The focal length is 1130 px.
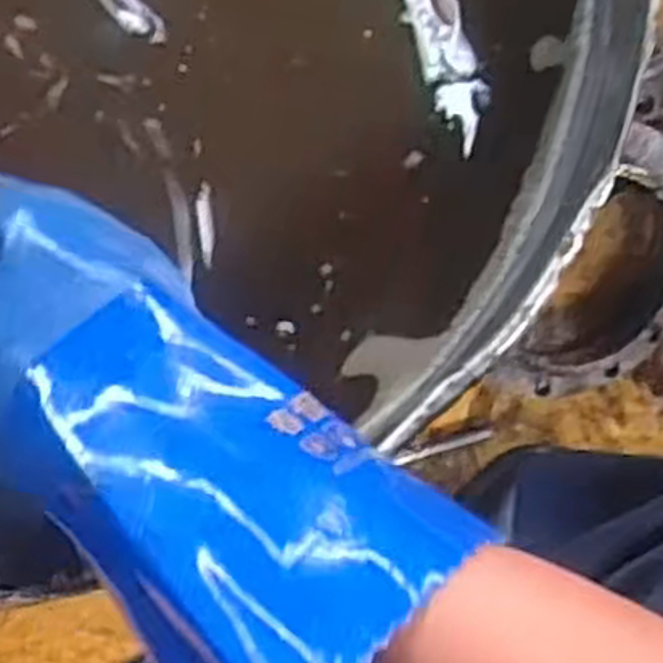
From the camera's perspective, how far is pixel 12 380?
0.308 meters

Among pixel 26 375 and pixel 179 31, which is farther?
pixel 179 31

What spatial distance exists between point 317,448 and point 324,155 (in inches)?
8.27

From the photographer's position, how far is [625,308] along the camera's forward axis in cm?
83.8

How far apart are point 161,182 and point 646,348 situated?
47.7 centimetres

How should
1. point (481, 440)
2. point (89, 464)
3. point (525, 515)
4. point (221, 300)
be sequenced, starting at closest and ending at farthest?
point (89, 464), point (221, 300), point (525, 515), point (481, 440)

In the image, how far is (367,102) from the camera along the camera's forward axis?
1.603ft

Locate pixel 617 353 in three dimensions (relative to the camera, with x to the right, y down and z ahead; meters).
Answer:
(0.209, 0.016, 0.824)

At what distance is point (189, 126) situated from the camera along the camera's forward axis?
0.473 m

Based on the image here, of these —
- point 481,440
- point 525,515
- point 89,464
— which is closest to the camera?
point 89,464

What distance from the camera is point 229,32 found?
0.484 meters

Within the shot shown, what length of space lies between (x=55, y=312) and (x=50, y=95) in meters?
0.185

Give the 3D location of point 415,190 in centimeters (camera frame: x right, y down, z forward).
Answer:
(3.6, -6.0, 48.8)

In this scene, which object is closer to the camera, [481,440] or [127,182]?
[127,182]

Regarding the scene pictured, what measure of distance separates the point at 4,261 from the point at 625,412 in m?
0.616

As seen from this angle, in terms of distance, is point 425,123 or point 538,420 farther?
point 538,420

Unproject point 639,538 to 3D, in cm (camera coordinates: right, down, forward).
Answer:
(10.0, 6.7, 36.0)

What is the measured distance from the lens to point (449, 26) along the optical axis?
49.7cm

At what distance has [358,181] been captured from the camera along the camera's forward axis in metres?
0.483

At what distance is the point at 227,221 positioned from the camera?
47.1 cm

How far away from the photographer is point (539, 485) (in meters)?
0.573

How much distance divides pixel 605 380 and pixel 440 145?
0.403 meters
